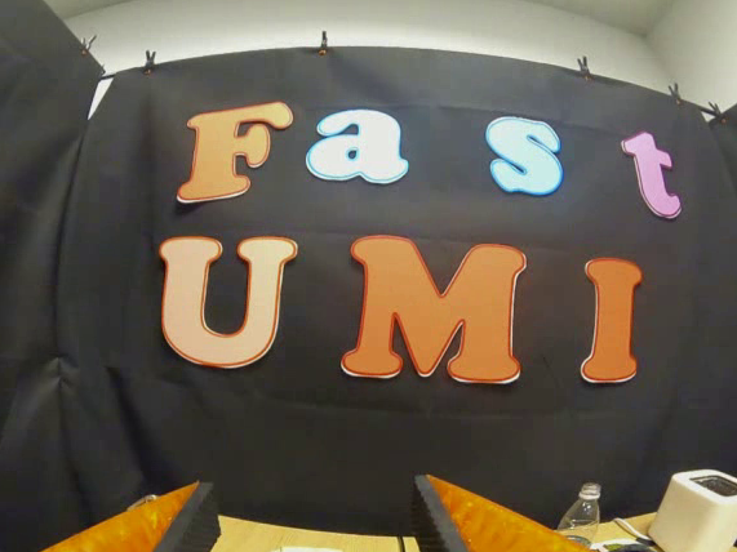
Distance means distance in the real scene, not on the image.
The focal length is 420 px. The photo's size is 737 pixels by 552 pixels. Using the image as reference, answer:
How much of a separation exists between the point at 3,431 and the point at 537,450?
42.26 inches

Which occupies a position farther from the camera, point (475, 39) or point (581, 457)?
point (475, 39)

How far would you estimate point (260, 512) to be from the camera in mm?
707

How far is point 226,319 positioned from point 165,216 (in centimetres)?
31.3

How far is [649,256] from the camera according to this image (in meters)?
0.763

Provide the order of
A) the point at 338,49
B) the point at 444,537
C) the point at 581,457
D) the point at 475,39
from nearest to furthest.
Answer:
1. the point at 444,537
2. the point at 581,457
3. the point at 338,49
4. the point at 475,39

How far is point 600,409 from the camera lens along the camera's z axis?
696 millimetres

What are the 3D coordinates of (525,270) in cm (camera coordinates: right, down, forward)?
(31.4, -1.6, 77.9)

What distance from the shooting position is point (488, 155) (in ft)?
2.753

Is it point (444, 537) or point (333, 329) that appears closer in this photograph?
point (444, 537)

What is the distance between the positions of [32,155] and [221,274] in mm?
576

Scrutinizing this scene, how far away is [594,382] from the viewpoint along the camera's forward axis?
71.3 cm

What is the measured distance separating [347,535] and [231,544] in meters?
0.225

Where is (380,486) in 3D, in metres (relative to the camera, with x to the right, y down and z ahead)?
(0.038, 0.464, 0.711)

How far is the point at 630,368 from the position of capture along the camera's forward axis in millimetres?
707

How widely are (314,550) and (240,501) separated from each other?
0.261 m

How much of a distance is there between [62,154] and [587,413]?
4.496 ft

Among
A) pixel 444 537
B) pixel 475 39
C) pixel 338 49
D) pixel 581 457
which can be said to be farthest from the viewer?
pixel 475 39

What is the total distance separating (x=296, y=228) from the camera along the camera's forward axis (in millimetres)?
812

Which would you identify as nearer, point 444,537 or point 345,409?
point 444,537

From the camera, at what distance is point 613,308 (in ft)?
2.439

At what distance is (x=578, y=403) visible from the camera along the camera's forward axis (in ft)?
2.319

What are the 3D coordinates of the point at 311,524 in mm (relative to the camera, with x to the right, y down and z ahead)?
(-96, 579, 702)
